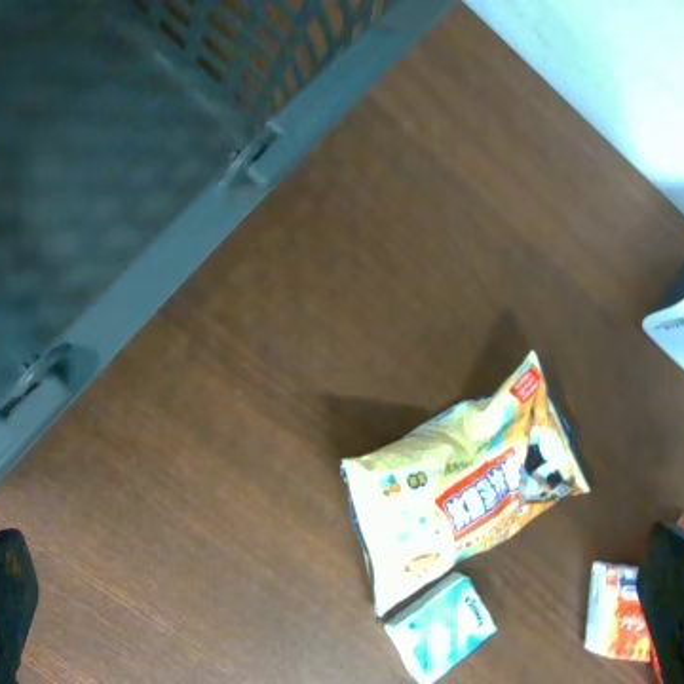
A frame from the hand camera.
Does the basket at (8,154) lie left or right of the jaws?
To grasp the basket at (8,154), the jaws have to slide left.

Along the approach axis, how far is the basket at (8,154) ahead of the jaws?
The forward distance from the fingertips along the tool axis to the basket at (8,154) is 36.7 centimetres.

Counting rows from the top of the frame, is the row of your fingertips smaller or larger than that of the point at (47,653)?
The row number is smaller for the fingertips.

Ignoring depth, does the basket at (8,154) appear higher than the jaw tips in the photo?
Yes.

